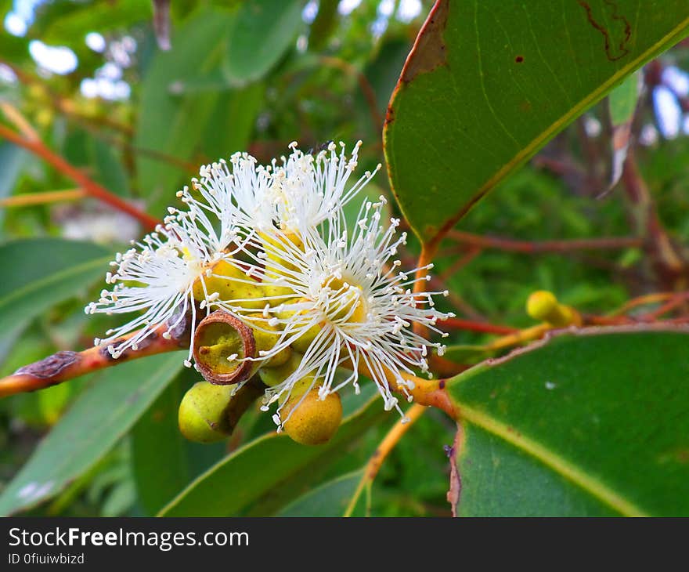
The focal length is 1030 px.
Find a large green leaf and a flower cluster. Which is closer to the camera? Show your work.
Large green leaf: pixel (268, 471), depth ≈ 13.6 cm
Flower cluster: pixel (283, 276), depth ≈ 10.9 cm
Compare the depths: 10.9 < 13.6
Closer to the camera: flower cluster
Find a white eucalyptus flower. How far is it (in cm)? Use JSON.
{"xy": [343, 305], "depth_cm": 11.1}
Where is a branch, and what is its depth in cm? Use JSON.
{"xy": [543, 244], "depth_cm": 21.9}
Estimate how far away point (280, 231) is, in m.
0.113
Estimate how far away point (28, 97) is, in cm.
28.0
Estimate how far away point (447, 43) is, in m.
0.104
